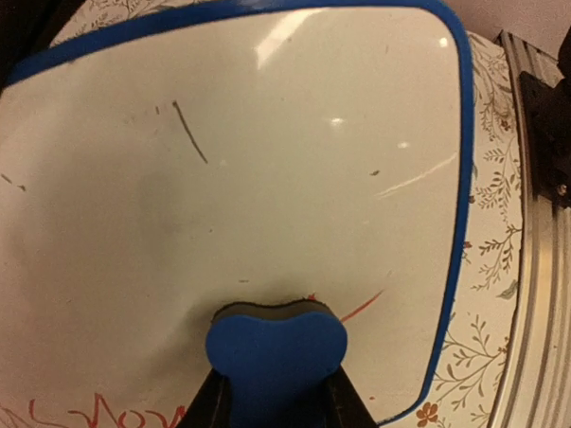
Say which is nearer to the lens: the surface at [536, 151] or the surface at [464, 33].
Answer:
The surface at [464, 33] is in front.
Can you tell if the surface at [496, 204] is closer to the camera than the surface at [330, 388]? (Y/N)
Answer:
N
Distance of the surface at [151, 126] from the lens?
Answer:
7.5 centimeters.
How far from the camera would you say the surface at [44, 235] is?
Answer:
Roughly 8.0 centimeters from the viewpoint.
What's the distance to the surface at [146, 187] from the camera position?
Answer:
Estimated at 8.1 centimeters.
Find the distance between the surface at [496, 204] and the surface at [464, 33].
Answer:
~22.6 centimeters
